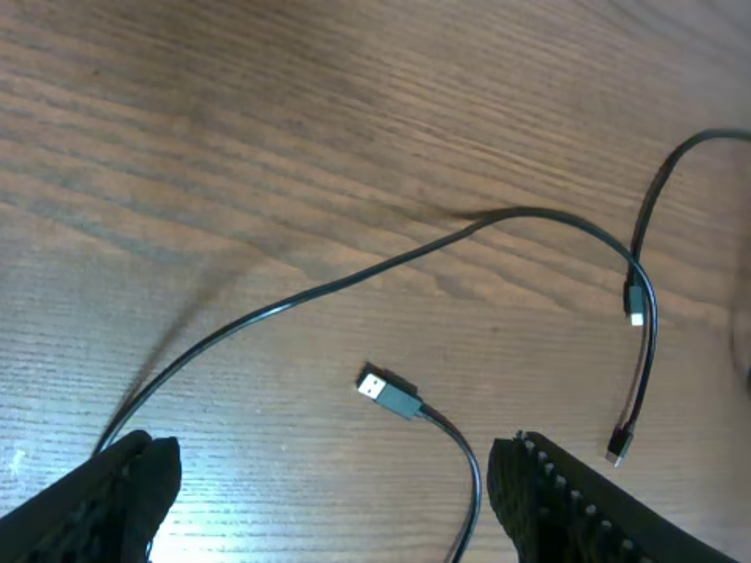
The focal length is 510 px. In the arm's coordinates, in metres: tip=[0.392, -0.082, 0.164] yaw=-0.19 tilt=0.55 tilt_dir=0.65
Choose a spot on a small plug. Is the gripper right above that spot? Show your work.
Small plug: at (620, 443)
Spot straight below the gripper: (203, 331)
Error right in the picture ≈ 0.292 m
Error up in the picture ≈ -0.095 m
Picture right, in the arm's axes = (cos(yaw), sin(yaw)) = (cos(-0.19), sin(-0.19)) = (0.982, -0.189)
Picture up, in the arm's axes = (-sin(yaw), cos(yaw)) = (0.189, 0.982)
Move = error right * picture right + error up * picture up = 0.292 * (0.982, -0.189) + (-0.095) * (0.189, 0.982) = (0.269, -0.148) m
Target = tip + move = (0.392, -0.082) + (0.269, -0.148) = (0.661, -0.230) m
Distance to move = sqrt(0.269^2 + (-0.148)^2) = 0.307 m
Lined up (within 0.02 m)? 0.307 >= 0.02, so no
